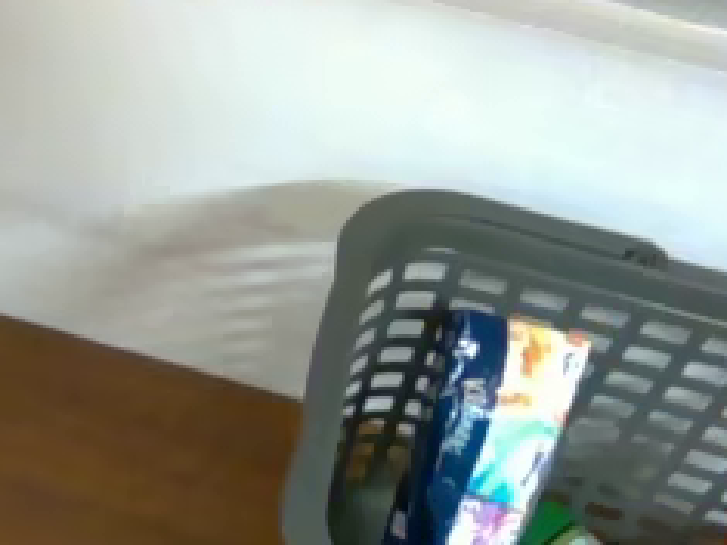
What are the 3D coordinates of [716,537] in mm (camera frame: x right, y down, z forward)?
(235, 183, 745)

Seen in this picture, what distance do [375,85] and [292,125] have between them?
0.200ft

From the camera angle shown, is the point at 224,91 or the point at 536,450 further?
the point at 224,91

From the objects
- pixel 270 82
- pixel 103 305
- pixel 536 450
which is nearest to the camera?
pixel 536 450

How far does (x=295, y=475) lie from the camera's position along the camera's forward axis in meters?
0.44

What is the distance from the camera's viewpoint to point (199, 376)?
831mm

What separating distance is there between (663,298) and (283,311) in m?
0.27

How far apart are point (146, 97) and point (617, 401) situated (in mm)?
358

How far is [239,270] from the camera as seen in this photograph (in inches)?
29.70

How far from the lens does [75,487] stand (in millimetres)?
719

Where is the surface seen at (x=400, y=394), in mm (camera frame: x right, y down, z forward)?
(22, 82, 694)

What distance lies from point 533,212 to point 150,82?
0.25 meters

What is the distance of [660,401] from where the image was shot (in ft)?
2.21

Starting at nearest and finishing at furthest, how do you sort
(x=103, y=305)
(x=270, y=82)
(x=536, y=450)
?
(x=536, y=450), (x=270, y=82), (x=103, y=305)

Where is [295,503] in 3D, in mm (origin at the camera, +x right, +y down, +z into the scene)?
(-30, 99, 433)

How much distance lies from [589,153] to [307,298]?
0.727 ft

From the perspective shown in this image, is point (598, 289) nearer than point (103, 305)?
Yes

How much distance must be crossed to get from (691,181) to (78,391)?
0.46 metres

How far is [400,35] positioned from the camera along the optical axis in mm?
622

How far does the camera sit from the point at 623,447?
0.70m

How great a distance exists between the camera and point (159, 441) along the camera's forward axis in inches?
30.42

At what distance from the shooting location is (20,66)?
2.161ft

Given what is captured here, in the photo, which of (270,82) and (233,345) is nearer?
(270,82)
